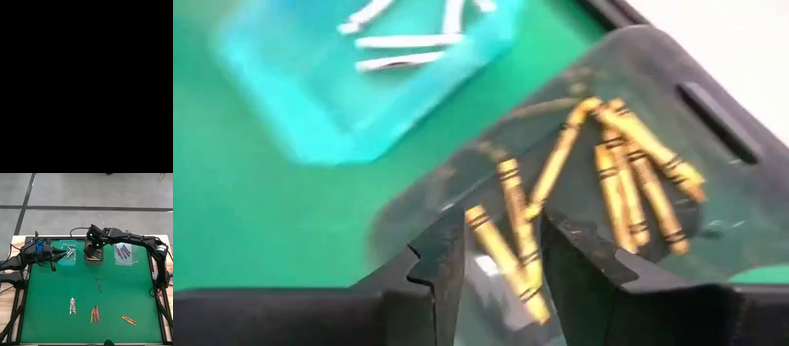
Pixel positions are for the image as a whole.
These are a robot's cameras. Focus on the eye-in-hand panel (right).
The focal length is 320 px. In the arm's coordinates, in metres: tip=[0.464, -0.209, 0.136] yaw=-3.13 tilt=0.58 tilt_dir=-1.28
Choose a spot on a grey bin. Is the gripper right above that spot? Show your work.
Grey bin: pixel (712, 126)
Spot straight below the gripper: (524, 228)
Offset right in the picture ≈ 0.108 m
Offset up in the picture ≈ 0.055 m
Picture right, in the arm's axes = (cos(yaw), sin(yaw)) = (cos(-3.13), sin(-3.13)) = (-1.000, -0.012)
Picture up, in the arm's axes = (-sin(yaw), cos(yaw)) = (0.012, -1.000)
Move = offset right · picture right + offset up · picture up = 0.108 · (-1.000, -0.012) + 0.055 · (0.012, -1.000) = (-0.107, -0.056) m
Goal = tip + move = (0.464, -0.209) + (-0.107, -0.056) = (0.357, -0.265) m
Length of the move = √((-0.107)² + (-0.056)²) = 0.121 m
Lined up (within 0.02 m)? 0.121 ≥ 0.02, so no
